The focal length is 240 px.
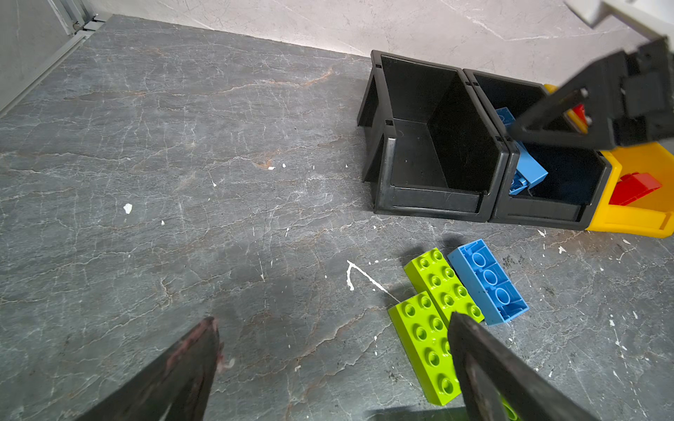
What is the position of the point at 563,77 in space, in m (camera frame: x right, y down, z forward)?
(0.511, -0.257, 0.529)

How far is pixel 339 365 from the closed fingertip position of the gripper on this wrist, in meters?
0.103

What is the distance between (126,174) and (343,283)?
229mm

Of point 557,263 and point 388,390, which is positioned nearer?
point 388,390

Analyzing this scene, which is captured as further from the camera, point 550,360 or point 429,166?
point 429,166

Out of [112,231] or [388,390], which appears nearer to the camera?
[388,390]

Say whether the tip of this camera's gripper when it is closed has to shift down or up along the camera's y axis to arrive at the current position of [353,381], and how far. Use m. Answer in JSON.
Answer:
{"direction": "down", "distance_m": 0.072}

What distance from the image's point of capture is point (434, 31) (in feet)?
1.455

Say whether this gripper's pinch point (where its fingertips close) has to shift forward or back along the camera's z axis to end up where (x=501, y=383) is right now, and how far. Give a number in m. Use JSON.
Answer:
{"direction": "back", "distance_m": 0.033}

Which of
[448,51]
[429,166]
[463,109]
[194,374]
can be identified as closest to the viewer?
[194,374]

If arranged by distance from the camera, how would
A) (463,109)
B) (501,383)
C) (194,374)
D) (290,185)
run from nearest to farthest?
(501,383), (194,374), (290,185), (463,109)

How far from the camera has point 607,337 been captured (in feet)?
0.739

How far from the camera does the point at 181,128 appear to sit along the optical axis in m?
0.270

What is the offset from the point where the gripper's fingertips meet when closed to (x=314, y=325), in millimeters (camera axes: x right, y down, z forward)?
(-16, 42, 92)

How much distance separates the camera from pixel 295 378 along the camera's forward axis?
0.166m

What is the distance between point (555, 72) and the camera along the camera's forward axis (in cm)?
52.1

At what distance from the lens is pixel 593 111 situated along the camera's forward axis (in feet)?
0.634

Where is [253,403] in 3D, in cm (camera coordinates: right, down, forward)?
(-5.5, 12.6, 15.5)

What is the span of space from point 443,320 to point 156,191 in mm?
278

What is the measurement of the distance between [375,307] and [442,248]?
3.77 inches

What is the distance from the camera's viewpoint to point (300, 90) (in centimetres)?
34.6

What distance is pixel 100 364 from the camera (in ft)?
0.501

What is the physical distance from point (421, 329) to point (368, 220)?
0.104 m

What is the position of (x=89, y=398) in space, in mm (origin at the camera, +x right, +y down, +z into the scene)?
(-151, 113, 144)

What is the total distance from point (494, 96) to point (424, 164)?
0.133 meters

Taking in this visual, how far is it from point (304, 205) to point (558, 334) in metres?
0.265

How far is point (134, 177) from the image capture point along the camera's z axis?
8.94 inches
